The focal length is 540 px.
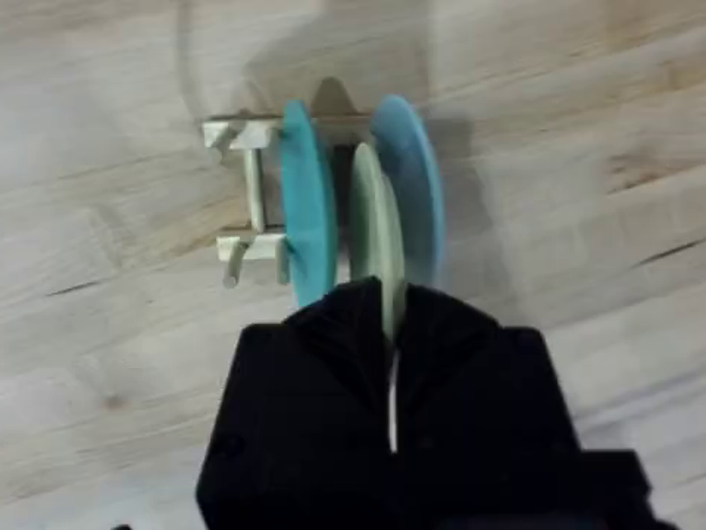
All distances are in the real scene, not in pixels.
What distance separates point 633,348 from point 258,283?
11.32 inches

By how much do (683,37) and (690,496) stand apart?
1.286ft

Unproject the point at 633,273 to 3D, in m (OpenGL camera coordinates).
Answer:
(0.205, -0.006, -0.382)

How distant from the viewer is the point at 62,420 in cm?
37.5

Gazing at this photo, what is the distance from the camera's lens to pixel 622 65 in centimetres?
33.0

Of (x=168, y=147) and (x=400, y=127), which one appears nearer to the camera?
(x=400, y=127)

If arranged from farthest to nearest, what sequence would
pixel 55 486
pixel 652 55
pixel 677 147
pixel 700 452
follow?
pixel 700 452 > pixel 55 486 > pixel 677 147 > pixel 652 55

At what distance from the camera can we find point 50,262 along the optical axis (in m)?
0.338

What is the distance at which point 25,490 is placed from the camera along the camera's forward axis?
1.284 ft

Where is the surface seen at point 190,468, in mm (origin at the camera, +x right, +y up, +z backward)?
(-117, -148, -400)

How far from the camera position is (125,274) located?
0.345 meters

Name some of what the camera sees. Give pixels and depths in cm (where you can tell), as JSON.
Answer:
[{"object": "teal-blue plate", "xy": [303, 199]}, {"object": "dish rack", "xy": [255, 174], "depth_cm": 32.1}, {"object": "pale cream plate", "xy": [374, 221]}]

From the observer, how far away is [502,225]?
35.9 cm

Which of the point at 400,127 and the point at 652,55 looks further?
the point at 652,55

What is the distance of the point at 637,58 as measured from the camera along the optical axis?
33.0cm

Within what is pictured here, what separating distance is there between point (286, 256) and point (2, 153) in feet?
0.550

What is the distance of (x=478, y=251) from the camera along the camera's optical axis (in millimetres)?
363

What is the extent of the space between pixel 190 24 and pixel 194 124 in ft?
0.177
